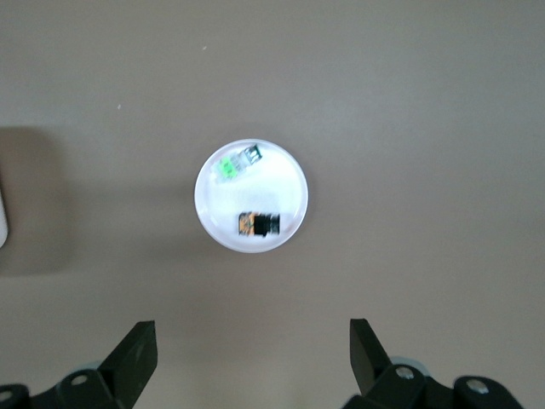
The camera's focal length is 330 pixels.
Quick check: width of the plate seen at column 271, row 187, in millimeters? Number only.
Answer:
185
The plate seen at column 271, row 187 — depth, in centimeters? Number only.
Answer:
55.0
